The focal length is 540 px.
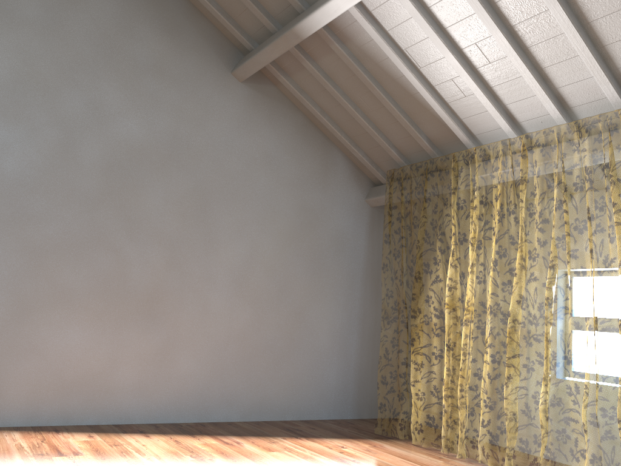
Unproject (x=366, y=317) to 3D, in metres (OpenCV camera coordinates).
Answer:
(0.62, 0.93, 5.90)

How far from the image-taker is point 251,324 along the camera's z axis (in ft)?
16.7

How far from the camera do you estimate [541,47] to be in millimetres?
3722

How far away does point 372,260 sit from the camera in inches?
237

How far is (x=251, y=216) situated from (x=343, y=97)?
142 centimetres

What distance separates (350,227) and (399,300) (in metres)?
7.16

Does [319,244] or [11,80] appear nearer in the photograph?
[11,80]

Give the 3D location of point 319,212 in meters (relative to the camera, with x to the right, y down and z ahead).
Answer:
(0.09, -0.21, 5.66)

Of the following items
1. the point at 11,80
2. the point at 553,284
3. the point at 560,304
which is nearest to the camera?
the point at 11,80

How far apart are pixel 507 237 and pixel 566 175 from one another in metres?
2.09

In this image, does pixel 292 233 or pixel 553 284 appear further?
pixel 553 284

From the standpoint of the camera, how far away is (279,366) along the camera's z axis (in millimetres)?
5225

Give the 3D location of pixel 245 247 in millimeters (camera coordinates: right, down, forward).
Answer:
(-621, 136, 5125)

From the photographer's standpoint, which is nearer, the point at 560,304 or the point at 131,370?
the point at 131,370

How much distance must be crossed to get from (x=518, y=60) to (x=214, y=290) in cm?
312

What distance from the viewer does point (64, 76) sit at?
433 cm

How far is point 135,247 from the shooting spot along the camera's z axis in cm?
453

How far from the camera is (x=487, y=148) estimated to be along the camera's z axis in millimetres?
13754

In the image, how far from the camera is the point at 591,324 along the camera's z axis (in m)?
10.9

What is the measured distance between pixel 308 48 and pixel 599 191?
9394 millimetres

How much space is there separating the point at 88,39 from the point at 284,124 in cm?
195

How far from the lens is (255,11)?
182 inches

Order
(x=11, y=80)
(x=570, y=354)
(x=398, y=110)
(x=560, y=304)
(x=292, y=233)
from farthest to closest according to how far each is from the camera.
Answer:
(x=560, y=304) → (x=570, y=354) → (x=292, y=233) → (x=398, y=110) → (x=11, y=80)
